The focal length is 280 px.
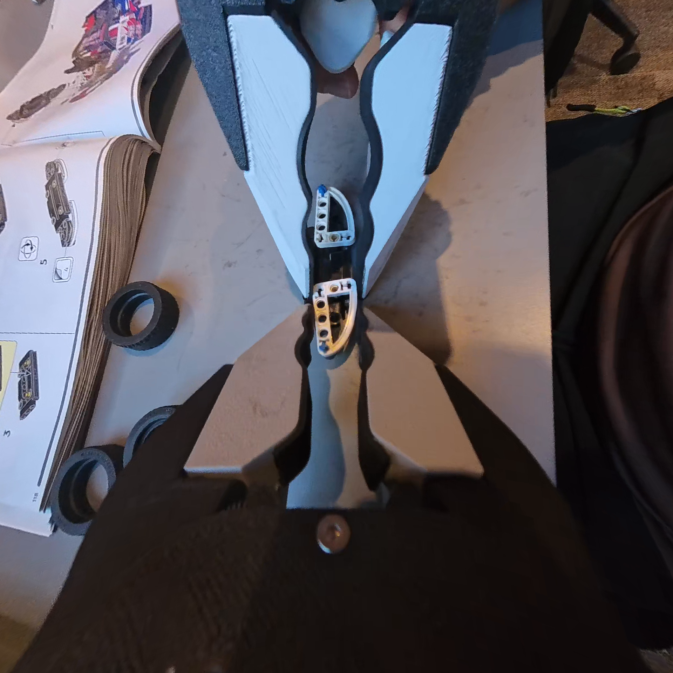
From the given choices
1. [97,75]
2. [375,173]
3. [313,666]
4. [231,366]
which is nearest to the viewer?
[313,666]

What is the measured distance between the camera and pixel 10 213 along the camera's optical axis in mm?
198

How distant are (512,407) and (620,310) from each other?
0.133 m

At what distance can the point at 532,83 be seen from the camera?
0.575ft

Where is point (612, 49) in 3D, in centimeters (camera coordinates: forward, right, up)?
(92.8, 90.9, 94.3)

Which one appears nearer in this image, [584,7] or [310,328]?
[310,328]

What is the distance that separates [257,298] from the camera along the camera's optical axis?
17.5 centimetres

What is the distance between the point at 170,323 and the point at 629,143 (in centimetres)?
38.7

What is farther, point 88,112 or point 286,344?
point 88,112

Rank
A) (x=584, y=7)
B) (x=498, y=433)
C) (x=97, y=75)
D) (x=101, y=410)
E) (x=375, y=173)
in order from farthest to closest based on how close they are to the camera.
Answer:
(x=584, y=7)
(x=97, y=75)
(x=101, y=410)
(x=375, y=173)
(x=498, y=433)

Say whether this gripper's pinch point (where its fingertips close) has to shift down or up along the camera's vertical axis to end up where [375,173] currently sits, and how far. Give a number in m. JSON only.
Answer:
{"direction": "up", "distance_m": 0.052}

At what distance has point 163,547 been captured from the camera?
0.048m

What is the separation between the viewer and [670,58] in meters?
0.888

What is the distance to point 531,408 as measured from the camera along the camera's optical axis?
133 mm

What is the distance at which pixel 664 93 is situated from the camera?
86.6 cm

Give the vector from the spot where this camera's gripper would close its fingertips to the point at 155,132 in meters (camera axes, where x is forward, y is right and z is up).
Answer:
(0.078, -0.147, 0.151)

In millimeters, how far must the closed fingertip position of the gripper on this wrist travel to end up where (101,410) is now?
160

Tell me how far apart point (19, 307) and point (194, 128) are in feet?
0.584

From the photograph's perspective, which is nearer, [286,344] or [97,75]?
[286,344]

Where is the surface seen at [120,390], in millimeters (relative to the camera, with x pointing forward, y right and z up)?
(176, -135, -34)

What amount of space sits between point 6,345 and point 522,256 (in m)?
0.319

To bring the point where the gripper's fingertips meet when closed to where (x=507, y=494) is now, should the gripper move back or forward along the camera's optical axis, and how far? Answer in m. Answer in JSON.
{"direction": "back", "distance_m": 0.093}

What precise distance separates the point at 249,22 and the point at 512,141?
0.157m

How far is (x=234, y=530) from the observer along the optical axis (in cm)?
5.0

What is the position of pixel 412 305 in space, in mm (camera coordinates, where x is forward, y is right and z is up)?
(156, 42, 17)

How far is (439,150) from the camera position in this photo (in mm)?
107

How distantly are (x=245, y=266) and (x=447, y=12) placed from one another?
14.4 cm
